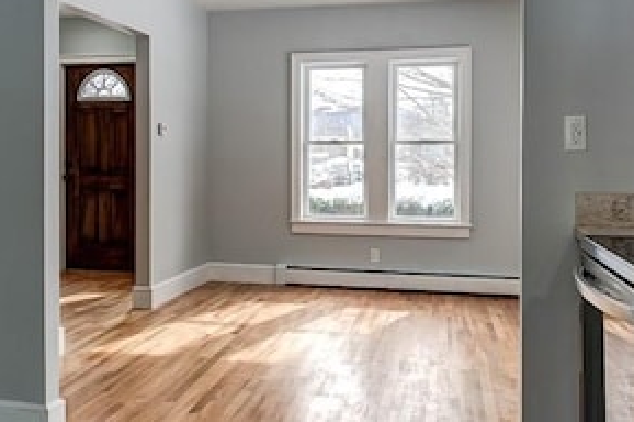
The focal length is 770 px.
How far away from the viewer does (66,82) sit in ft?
24.5

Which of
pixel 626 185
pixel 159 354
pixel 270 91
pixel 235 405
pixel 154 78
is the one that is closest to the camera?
pixel 626 185

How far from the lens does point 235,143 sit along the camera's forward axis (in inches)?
281

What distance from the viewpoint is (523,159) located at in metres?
2.74

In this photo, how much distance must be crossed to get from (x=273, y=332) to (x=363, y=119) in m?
2.54

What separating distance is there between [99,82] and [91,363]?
391 cm

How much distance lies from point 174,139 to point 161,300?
4.32 ft

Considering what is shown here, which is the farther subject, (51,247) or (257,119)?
(257,119)

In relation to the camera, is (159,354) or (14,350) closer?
(14,350)

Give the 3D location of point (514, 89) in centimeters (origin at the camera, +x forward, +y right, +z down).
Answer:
(672, 162, -103)

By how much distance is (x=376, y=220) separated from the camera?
7020 millimetres

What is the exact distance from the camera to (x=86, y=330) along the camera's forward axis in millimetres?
5125

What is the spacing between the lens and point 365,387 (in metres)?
4.00

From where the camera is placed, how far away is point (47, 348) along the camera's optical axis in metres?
3.01

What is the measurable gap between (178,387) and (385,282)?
3339 millimetres

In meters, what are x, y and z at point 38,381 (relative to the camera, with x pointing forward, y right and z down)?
(3.00, -1.12, 0.68)

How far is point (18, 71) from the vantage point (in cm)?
295

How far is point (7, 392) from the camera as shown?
9.93 feet

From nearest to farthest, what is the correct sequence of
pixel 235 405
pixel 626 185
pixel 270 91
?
pixel 626 185 → pixel 235 405 → pixel 270 91

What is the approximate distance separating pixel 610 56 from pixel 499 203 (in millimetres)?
4230

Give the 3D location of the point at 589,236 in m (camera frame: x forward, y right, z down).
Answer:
(2.49, 0.81, 0.07)

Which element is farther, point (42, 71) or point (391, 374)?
point (391, 374)

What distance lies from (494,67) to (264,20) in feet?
6.71
